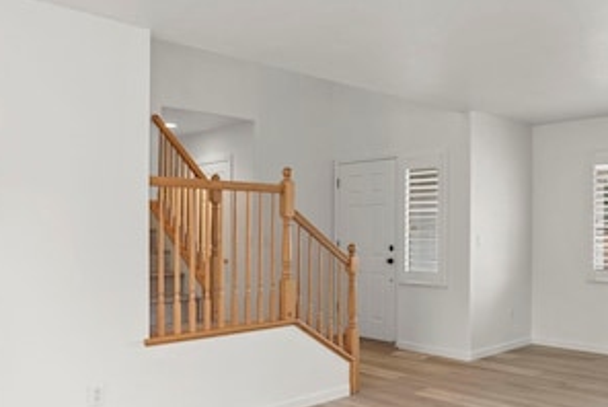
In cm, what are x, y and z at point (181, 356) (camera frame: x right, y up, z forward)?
(-73, -95, 385)

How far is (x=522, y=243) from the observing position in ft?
21.1

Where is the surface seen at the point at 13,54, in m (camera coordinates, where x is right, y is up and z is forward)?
(-1.42, 0.73, 3.34)

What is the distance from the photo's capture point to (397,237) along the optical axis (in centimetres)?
659

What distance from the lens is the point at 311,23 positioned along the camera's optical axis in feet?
11.9

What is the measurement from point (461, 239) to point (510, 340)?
51.3 inches

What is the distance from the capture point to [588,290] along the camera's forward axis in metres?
5.99

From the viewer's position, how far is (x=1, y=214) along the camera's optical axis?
3.25 metres

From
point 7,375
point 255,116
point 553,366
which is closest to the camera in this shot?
point 7,375

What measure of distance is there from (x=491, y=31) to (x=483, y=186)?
2607 millimetres

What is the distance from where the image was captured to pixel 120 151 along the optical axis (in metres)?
3.66

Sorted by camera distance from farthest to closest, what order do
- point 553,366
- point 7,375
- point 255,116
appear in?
point 255,116 → point 553,366 → point 7,375

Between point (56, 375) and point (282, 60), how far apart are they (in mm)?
2439

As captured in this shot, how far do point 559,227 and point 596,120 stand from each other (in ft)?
3.83

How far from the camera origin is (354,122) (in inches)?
282

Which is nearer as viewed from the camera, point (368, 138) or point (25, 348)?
point (25, 348)

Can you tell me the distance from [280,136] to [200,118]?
2.87ft

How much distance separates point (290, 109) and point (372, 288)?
223 cm

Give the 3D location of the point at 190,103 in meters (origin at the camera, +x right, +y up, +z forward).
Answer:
(-1.07, 0.96, 6.26)

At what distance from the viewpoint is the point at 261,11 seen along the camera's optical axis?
3453mm

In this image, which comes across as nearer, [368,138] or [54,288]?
[54,288]

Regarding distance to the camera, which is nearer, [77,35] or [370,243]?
[77,35]

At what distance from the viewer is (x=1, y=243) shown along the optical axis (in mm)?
3248
